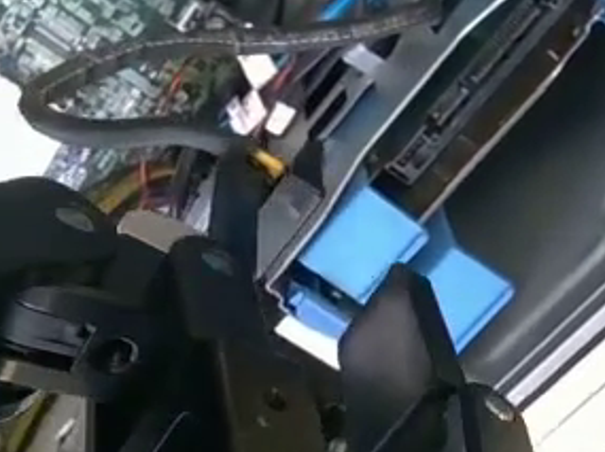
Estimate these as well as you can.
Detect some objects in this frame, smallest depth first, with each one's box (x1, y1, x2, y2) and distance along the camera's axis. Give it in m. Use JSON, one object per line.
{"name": "blue plastic latch", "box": [299, 187, 429, 303], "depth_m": 0.208}
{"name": "blue plastic latch", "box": [287, 286, 350, 340], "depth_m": 0.215}
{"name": "blue plastic latch", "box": [412, 216, 514, 350], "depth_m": 0.217}
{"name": "black cable", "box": [170, 149, 200, 219], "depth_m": 0.282}

